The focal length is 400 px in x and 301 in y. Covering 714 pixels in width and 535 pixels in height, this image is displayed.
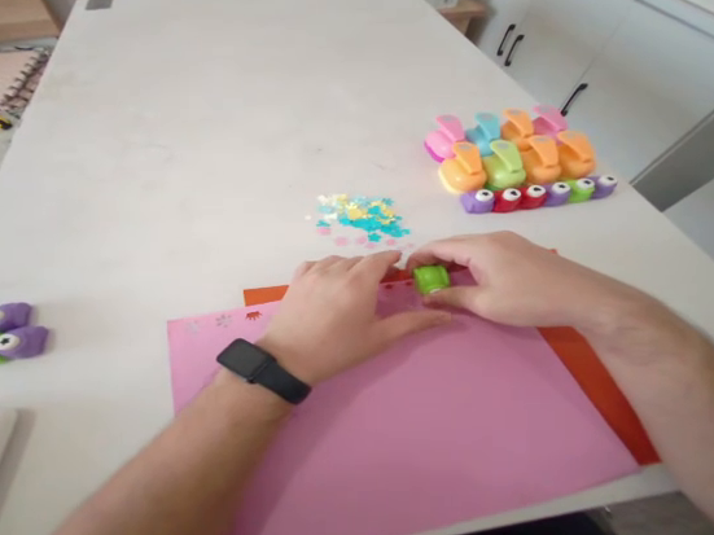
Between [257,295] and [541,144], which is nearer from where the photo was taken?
[257,295]

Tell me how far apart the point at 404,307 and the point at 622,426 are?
7.07 inches

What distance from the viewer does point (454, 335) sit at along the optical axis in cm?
36.1

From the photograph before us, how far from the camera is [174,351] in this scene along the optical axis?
33.0 centimetres

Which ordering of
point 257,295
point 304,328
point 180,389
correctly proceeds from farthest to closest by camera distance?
point 257,295 > point 180,389 > point 304,328

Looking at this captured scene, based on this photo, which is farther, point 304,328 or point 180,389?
point 180,389

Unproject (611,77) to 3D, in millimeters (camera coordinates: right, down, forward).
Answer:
(619, -618, 985)

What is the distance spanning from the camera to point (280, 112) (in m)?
0.510

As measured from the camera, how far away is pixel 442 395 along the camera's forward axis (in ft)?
1.082

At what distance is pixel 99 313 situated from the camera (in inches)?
13.54

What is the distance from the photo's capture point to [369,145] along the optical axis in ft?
1.600

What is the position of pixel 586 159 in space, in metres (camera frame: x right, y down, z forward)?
(0.244, -0.155, 0.444)

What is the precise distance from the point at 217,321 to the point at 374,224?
195mm

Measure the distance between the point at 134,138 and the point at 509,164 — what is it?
45.9 cm

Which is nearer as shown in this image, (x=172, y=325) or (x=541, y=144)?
(x=172, y=325)

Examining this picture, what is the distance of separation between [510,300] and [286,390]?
0.531 ft

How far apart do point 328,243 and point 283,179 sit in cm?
12.2

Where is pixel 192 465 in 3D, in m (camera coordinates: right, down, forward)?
(-0.090, 0.139, 0.230)

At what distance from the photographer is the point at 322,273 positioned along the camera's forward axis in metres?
0.298

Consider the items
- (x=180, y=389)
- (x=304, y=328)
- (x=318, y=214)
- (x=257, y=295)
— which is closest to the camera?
(x=304, y=328)

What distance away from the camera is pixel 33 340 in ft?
1.033

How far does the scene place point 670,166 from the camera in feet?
5.017

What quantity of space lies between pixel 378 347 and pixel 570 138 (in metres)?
0.363
